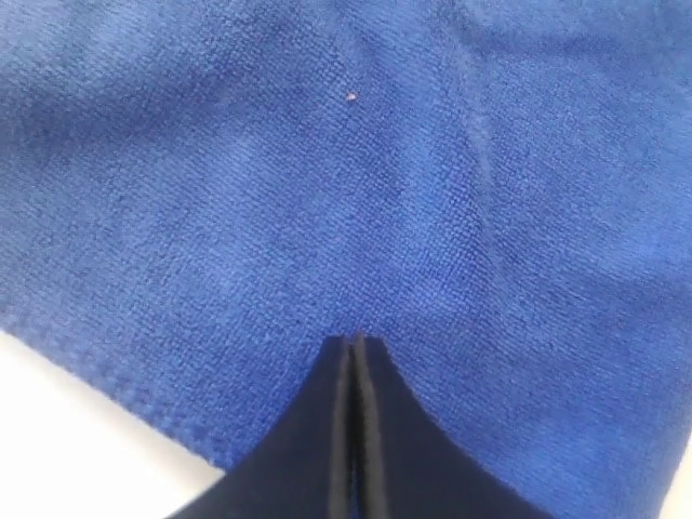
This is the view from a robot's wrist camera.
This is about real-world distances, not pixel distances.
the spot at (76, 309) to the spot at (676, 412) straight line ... 0.14 meters.
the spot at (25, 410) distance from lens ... 0.11 meters.
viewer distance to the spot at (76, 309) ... 0.11 meters.
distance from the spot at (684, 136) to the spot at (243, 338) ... 0.13 meters.
